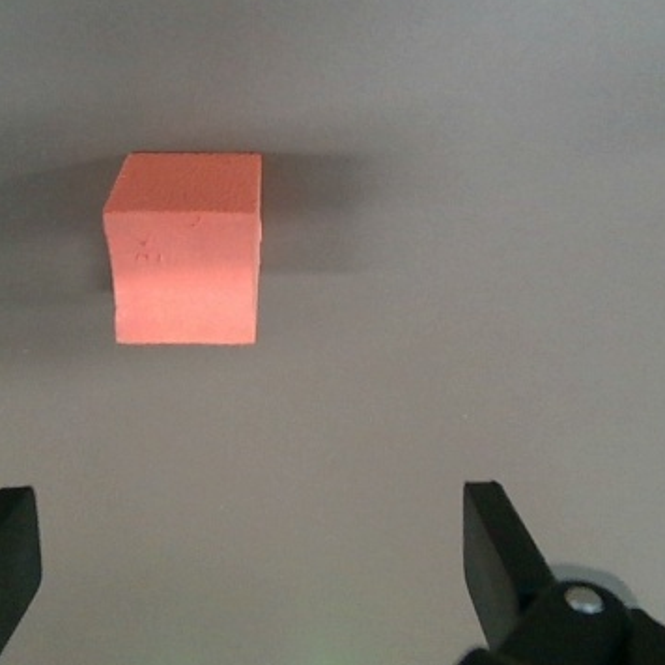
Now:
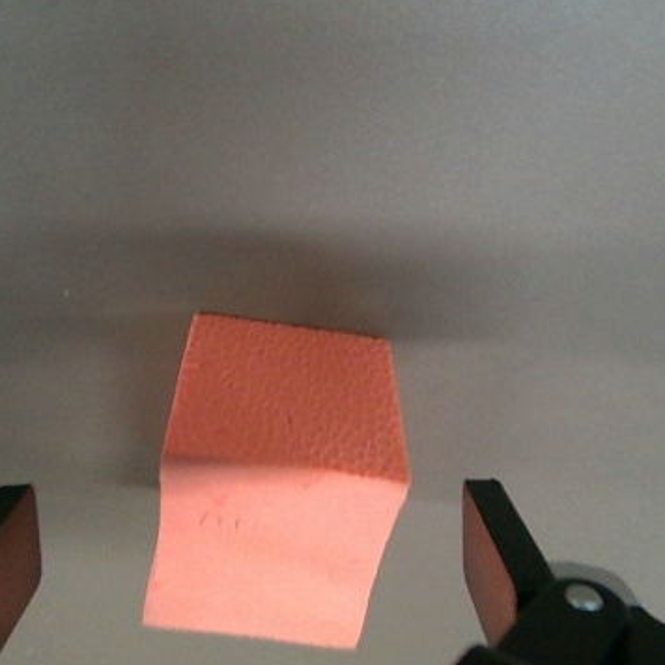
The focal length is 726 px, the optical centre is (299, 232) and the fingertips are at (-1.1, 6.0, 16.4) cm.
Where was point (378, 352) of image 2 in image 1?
[252, 159]
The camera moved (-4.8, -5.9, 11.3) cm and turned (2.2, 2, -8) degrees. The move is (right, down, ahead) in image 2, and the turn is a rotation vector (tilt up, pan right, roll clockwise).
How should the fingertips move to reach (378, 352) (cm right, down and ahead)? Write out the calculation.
In image 1: (252, 159)
Lens distortion: small
Corrected for the turn = (252, 159) rotated by (-2.2, -2, 8) degrees = (235, 179)
Disparity in y = 179 − 352 = -173 px
Pixels from centre = 179 − 232 = -53 px
Depth = (focal length × move down − pixels from centre × move ahead) ÷ disparity = (726 × (-5.9) − (-53) × 11.3) ÷ (-173) = (-4283.4 − (-598.9)) ÷ (-173) = -3684.5 ÷ (-173) = 21.3 cm
Right of the camera = (x − centre x) × depth ÷ focal length = (378 − 299) × 21.3 ÷ 726 = 2.3 cm
Down from the camera = (y − centre y) × depth ÷ focal length = (352 − 232) × 21.3 ÷ 726 = 3.5 cm
Offset = (right, down, depth) − fingertips = (2.3, 3.5, 21.3) − (-1.1, 6.0, 16.4) = (3.4, -2.5, 4.9) cm
Between the fingers? no
